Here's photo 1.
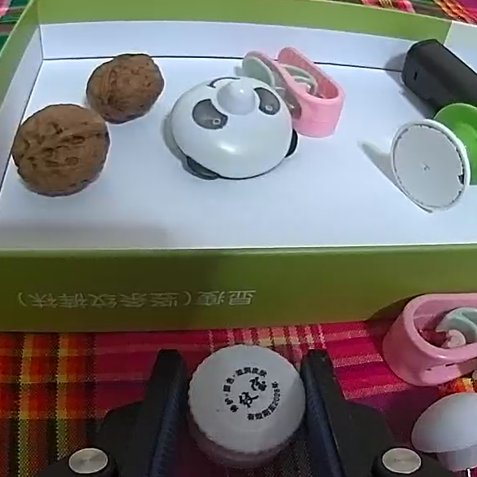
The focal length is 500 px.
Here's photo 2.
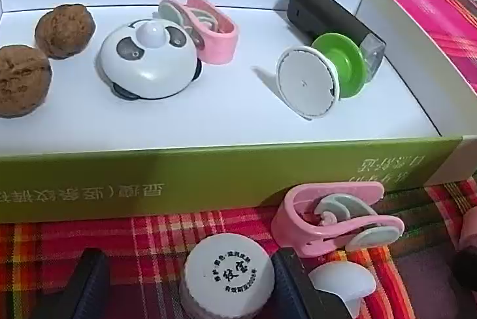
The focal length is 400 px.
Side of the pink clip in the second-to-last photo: right.
